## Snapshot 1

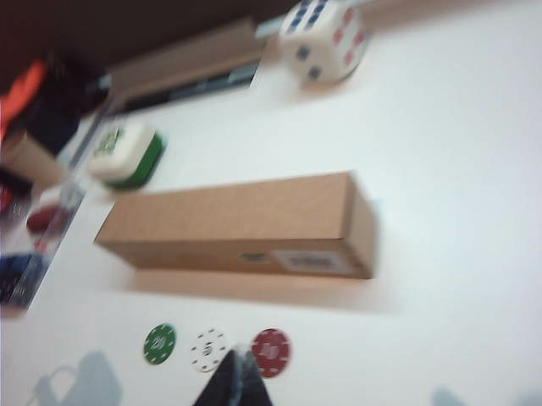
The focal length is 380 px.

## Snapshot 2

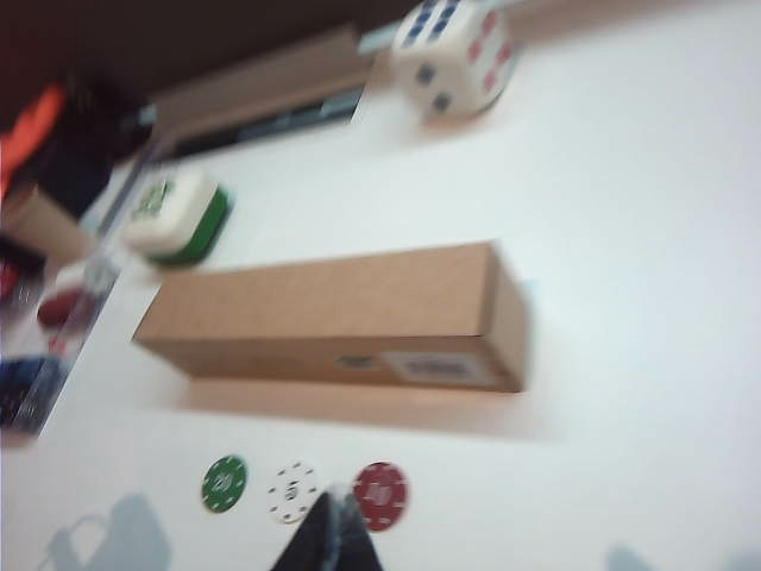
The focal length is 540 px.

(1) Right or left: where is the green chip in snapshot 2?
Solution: left
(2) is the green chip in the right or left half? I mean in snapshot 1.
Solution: left
